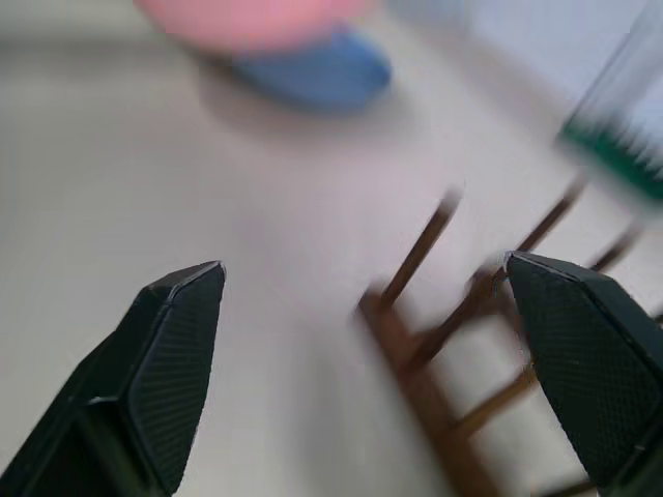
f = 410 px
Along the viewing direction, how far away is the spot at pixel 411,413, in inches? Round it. I'd estimate 8 inches.
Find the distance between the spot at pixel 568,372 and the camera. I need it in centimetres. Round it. It's roughly 8 centimetres from the lens.
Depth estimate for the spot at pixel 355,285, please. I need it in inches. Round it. Depth: 10 inches.
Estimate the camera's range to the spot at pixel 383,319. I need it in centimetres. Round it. 23 centimetres or so.
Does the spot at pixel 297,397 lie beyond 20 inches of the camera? no
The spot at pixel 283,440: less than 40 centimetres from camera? yes
